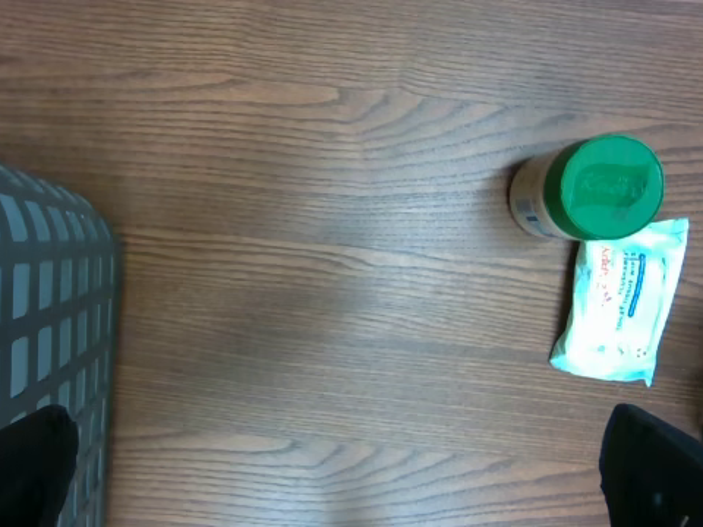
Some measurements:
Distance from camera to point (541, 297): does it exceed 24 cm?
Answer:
Yes
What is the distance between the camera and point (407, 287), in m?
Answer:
0.385 m
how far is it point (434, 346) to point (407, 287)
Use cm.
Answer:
5.3 cm
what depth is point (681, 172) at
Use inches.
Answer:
15.4 in
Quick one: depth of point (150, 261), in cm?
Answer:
37.2 cm
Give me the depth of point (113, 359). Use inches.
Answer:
14.2 in
